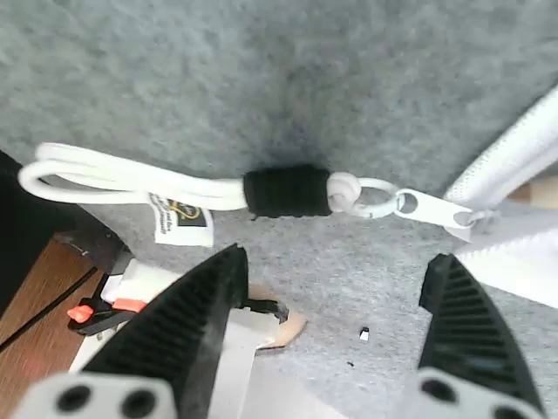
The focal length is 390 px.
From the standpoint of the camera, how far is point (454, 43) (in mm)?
99

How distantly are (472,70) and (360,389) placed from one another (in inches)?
12.07

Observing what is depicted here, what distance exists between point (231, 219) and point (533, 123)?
0.12 metres

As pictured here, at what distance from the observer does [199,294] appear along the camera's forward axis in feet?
0.35

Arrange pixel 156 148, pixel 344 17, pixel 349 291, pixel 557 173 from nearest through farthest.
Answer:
pixel 344 17 → pixel 557 173 → pixel 156 148 → pixel 349 291

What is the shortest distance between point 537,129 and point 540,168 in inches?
0.64

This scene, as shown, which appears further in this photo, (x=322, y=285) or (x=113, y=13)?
(x=322, y=285)

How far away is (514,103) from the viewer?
0.355 ft

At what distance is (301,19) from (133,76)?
2.32 inches

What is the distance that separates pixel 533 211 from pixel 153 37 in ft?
0.44

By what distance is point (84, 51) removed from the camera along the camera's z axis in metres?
0.13

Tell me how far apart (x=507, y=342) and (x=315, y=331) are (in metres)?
0.18

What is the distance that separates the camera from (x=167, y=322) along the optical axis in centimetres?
9.6

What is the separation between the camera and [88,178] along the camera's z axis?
17.0cm

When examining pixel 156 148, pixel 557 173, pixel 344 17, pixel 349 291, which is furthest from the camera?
pixel 349 291

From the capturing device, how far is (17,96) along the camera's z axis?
14.7 cm

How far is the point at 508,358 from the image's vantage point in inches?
3.29

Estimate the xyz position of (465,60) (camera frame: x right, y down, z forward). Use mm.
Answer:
(49, -37, 102)

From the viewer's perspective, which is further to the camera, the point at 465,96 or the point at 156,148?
the point at 156,148

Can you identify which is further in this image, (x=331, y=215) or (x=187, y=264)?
(x=187, y=264)

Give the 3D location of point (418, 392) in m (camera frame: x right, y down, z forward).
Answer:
(0.026, 0.034, 0.073)

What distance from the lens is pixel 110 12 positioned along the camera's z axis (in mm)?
113

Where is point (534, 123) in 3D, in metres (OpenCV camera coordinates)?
(0.072, -0.023, 0.110)
